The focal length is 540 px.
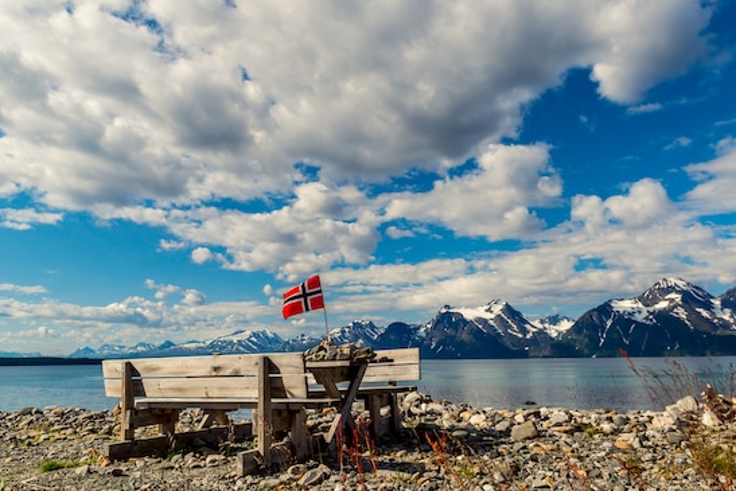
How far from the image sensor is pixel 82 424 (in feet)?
51.6

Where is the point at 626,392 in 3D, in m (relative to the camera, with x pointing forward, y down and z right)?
(41.13, 11.02, 19.25)

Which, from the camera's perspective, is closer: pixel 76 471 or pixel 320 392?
pixel 76 471

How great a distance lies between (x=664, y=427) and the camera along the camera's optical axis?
11204 millimetres

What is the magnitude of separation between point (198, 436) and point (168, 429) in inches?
23.6

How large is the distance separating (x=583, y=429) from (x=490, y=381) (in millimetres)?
58559

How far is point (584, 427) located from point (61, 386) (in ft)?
275

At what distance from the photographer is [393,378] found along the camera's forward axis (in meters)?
11.2

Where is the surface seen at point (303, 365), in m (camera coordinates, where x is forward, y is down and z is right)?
(8.96, 2.00, -1.08)

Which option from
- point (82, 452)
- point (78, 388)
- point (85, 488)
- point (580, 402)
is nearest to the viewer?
point (85, 488)

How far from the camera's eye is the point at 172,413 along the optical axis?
35.3ft

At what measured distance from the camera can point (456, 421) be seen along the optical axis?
14102mm

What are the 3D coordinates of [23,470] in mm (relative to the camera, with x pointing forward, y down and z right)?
(9627, 4075, -6222)

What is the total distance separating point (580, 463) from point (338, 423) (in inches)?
154

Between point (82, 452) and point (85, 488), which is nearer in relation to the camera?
point (85, 488)

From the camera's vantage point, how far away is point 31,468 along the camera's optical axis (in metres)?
9.70

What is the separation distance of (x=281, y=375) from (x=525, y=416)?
7758mm

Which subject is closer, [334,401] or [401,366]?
[334,401]

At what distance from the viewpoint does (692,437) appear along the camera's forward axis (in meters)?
10.4

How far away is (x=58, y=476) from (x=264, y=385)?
3707 millimetres

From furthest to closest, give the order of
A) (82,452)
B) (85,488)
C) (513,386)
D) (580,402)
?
(513,386) > (580,402) > (82,452) > (85,488)

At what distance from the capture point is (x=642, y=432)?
11.3 m

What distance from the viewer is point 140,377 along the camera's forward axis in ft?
34.9
